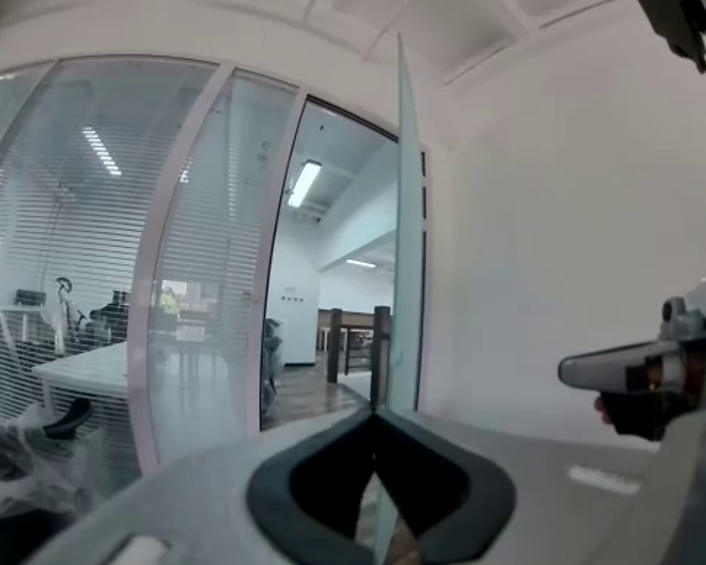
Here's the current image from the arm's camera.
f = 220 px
the point at (305, 159) camera distance (cm) = 102
measured distance the point at (333, 215) to the point at (337, 130) (cm) = 56
the point at (540, 247) z distance from camera (cm) = 88
direct distance the point at (305, 159)–the point at (518, 224) (cm) = 115
farther item, the point at (518, 224) vs the point at (210, 361) = point at (518, 224)
which farther the point at (337, 130) vs the point at (436, 105) = point at (436, 105)
